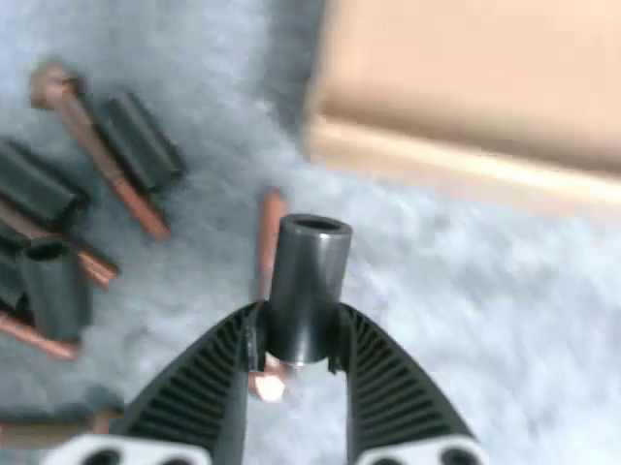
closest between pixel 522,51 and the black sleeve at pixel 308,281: the black sleeve at pixel 308,281
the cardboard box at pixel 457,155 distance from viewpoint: 11.5 cm
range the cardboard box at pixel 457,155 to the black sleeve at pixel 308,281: 5.1 cm
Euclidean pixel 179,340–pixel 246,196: 6.0 cm
